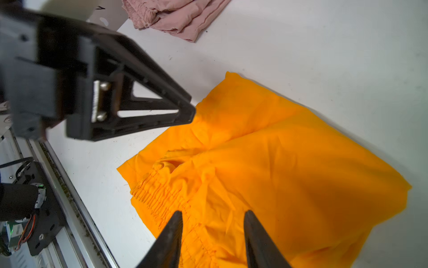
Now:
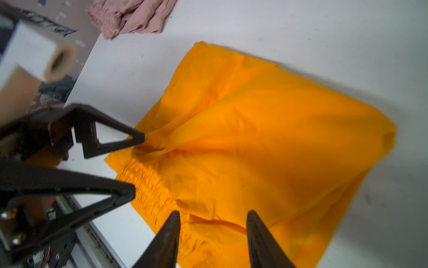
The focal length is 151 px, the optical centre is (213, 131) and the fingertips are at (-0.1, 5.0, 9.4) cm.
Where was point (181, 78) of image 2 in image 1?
[217, 105]
